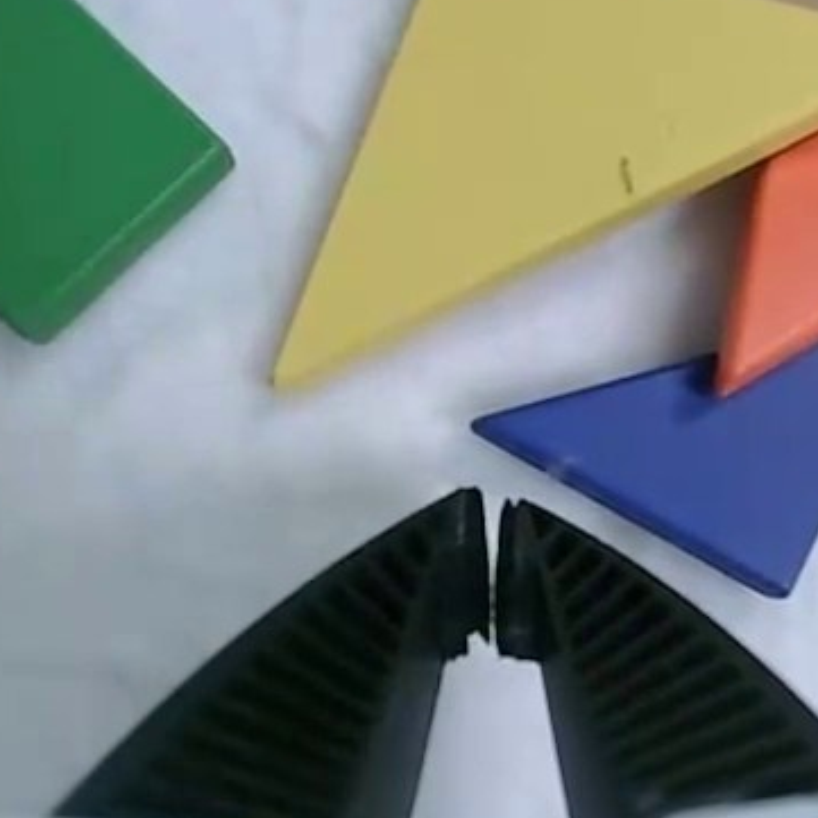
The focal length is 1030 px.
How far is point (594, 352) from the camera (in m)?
0.15
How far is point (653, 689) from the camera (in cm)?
9.5
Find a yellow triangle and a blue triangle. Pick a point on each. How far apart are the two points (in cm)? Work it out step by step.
Yellow triangle: at (569, 91), depth ≈ 13.8 cm
Blue triangle: at (735, 476), depth ≈ 14.0 cm
Difference in the image plane ≈ 5.7 cm
Depth difference = 14.0 − 13.8 = 0.2 cm
Total distance = √(difference in the image plane² + depth difference²) = √(5.7² + 0.2²) = 5.7 cm
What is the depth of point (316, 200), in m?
0.14
